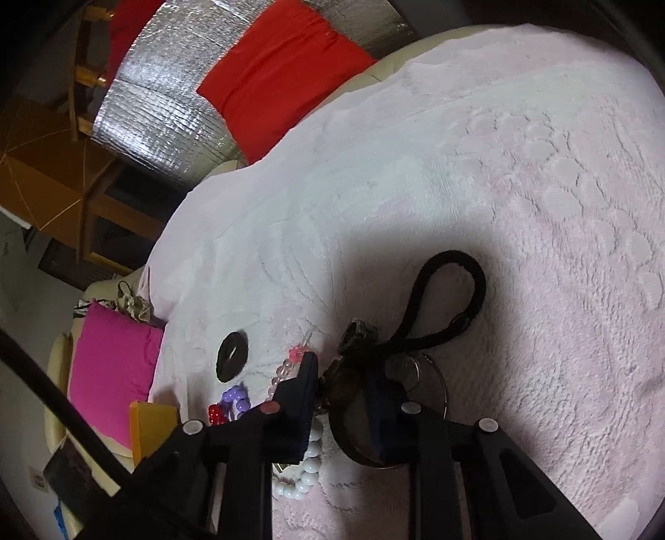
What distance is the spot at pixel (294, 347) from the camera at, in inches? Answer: Approximately 6.5 in.
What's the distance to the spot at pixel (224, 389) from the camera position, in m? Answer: Estimated at 0.210 m.
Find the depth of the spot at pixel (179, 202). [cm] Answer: About 84.4 cm.
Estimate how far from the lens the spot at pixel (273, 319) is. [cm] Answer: I'd estimate 19.1 cm.
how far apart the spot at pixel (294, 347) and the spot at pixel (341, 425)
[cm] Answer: That's roughly 6.3 cm.
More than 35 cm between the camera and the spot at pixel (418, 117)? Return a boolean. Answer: False
